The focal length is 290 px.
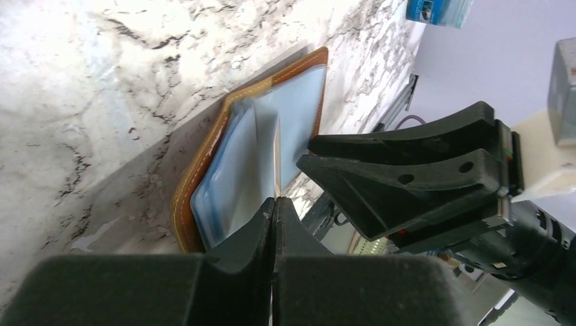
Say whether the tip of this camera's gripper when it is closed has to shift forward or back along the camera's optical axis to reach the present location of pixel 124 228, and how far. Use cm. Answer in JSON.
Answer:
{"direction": "back", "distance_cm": 2.5}

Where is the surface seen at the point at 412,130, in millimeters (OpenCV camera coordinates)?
(86, -25, 207)

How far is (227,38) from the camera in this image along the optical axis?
13.3 centimetres

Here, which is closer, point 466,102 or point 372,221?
point 372,221

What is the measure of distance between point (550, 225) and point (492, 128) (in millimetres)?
76

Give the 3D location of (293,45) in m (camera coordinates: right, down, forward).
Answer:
(0.001, -0.075, 0.182)

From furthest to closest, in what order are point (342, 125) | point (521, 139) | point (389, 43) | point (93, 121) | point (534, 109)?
point (534, 109), point (389, 43), point (342, 125), point (521, 139), point (93, 121)

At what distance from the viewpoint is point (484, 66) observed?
22.75 inches

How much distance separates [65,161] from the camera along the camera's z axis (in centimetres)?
9.3

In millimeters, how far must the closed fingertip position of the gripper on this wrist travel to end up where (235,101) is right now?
56

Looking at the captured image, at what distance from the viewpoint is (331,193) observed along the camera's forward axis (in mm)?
220

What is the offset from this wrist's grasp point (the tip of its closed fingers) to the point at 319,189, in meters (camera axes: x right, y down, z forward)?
(0.042, 0.009, 0.209)

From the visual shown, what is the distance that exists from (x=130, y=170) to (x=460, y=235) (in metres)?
0.177

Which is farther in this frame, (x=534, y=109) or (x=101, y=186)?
(x=534, y=109)

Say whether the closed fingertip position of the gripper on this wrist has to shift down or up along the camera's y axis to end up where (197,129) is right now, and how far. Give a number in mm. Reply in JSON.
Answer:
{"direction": "up", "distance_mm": 36}

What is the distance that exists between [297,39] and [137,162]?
0.122 meters

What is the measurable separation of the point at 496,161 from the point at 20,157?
0.197 m

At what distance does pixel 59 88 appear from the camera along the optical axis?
8.4cm

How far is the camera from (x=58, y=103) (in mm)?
85

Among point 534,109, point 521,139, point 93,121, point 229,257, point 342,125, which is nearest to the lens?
point 229,257

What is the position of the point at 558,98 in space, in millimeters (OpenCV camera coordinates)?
(132, -33, 143)

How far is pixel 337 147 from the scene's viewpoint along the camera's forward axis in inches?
8.82

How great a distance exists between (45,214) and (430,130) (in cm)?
20.5

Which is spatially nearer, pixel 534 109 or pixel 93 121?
pixel 93 121

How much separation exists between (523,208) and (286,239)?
0.568ft

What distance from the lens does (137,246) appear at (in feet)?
0.440

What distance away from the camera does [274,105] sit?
6.72 inches
